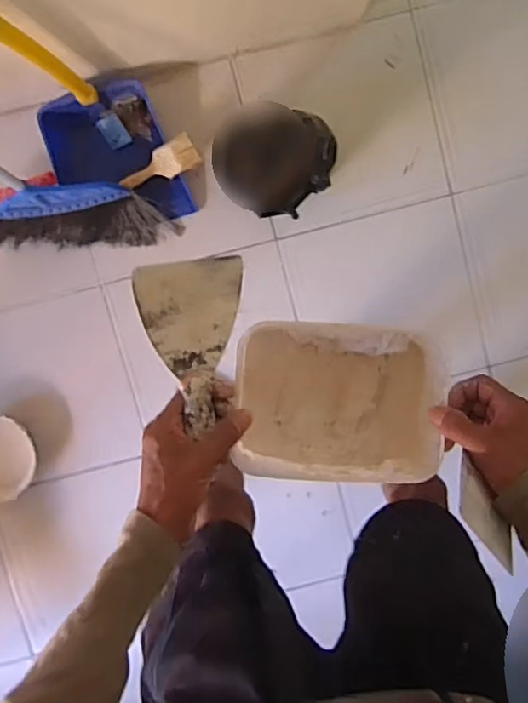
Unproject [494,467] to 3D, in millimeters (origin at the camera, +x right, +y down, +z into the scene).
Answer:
(190, 95, 462)

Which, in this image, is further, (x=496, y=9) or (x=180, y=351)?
(x=496, y=9)

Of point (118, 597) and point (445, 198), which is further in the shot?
point (445, 198)

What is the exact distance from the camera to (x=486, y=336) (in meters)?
1.262

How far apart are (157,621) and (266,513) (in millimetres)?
649

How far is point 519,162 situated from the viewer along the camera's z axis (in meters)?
1.188

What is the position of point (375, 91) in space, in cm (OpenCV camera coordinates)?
(23.8, -55.6, 116.6)

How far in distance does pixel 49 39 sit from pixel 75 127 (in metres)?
0.226

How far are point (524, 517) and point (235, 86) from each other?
1.048 metres

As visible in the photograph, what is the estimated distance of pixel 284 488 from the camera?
133.0cm

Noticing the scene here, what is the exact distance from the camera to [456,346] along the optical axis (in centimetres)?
126.9

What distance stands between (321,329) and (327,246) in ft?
2.557

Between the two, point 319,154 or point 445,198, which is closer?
point 319,154

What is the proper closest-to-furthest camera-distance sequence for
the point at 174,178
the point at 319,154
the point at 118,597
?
the point at 118,597 < the point at 319,154 < the point at 174,178

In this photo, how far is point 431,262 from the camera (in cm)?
124.7

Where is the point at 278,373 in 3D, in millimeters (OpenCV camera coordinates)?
(15, 21, 555)

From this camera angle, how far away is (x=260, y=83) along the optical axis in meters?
1.177

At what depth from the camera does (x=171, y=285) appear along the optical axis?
444mm

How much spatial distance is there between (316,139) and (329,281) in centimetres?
33.0

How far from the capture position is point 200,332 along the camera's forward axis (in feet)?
1.542

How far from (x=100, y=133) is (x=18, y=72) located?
0.185 metres

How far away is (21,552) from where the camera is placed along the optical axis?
56.03 inches

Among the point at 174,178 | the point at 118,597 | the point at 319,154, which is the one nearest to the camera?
the point at 118,597
